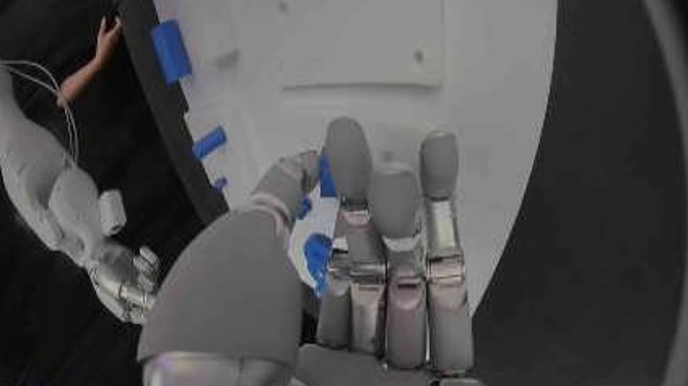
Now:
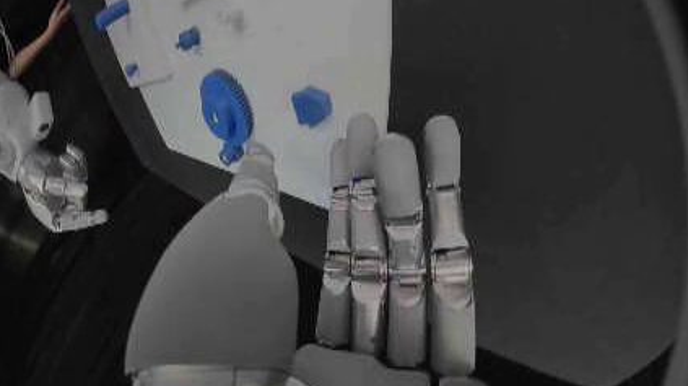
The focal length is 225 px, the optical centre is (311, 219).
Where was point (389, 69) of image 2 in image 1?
[481, 298]
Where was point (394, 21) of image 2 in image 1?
[494, 276]
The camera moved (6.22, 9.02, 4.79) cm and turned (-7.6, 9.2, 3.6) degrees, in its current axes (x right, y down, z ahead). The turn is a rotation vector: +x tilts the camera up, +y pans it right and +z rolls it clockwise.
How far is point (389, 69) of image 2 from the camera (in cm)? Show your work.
In image 1: (481, 298)
Lens distortion: too large to triangulate
Depth ≈ 11.4 cm
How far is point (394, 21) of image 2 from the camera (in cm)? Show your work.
In image 1: (494, 276)
Lens distortion: too large to triangulate
Depth ≈ 9.7 cm
